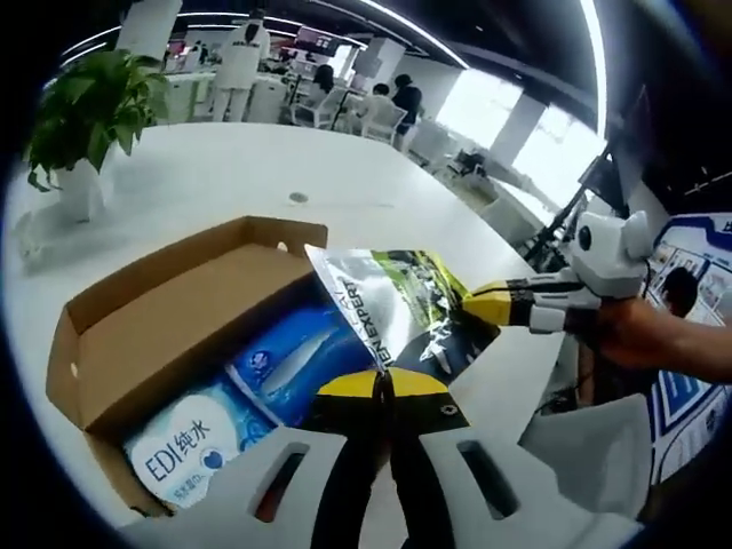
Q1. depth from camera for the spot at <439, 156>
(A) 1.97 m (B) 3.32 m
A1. (B)

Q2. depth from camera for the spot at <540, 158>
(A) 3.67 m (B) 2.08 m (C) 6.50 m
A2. (A)

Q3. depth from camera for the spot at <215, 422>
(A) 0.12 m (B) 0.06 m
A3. (A)

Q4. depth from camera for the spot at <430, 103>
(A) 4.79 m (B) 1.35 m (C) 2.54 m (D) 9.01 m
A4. (A)

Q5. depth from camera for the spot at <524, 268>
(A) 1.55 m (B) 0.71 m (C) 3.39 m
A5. (B)

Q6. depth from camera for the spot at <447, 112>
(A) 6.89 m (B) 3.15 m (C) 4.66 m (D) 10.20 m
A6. (C)

